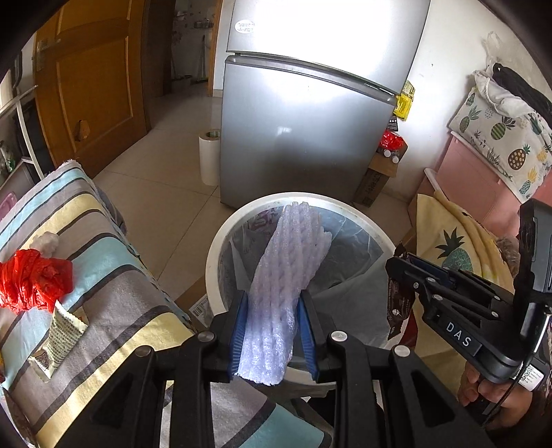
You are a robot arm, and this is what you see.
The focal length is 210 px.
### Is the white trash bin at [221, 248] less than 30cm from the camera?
yes

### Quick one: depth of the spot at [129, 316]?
12.2cm

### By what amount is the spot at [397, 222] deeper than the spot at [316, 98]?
58.6cm

